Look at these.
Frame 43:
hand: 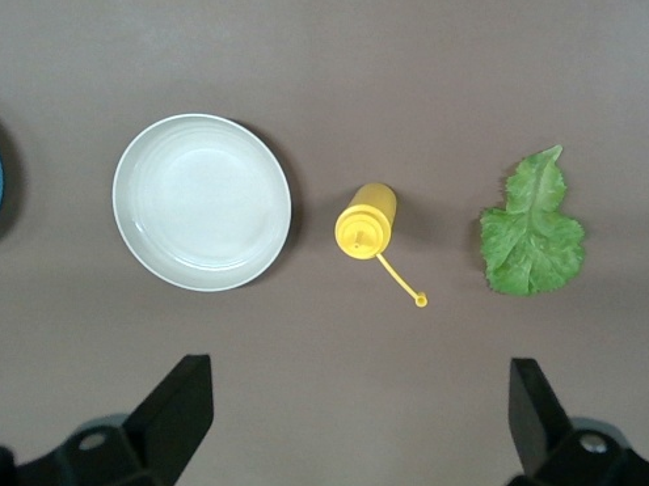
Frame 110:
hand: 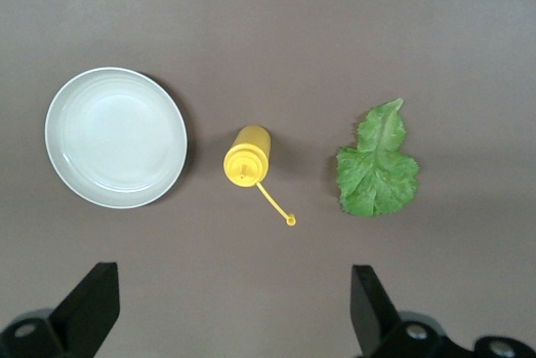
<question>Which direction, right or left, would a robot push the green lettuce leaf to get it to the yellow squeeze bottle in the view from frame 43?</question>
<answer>left</answer>
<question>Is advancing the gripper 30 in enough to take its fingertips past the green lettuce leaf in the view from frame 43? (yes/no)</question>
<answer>Yes</answer>
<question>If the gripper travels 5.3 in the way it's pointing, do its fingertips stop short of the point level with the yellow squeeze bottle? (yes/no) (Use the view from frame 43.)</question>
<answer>Yes</answer>
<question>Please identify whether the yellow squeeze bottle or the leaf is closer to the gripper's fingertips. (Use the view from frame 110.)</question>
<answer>yellow squeeze bottle</answer>
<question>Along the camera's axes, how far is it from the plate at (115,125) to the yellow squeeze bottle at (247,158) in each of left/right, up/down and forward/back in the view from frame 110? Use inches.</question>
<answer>right: 7.6, down: 1.4, back: 5.8</answer>
